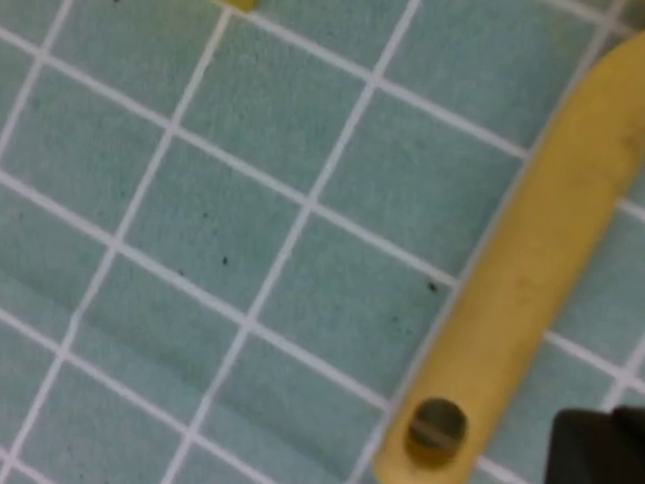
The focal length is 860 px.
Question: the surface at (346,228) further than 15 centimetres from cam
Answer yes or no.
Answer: yes

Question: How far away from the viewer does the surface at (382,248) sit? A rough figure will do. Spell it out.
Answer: twenty-five centimetres

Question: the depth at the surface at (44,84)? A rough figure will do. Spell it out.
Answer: twenty-seven centimetres

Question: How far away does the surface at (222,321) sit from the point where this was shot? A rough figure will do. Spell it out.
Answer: twenty-six centimetres

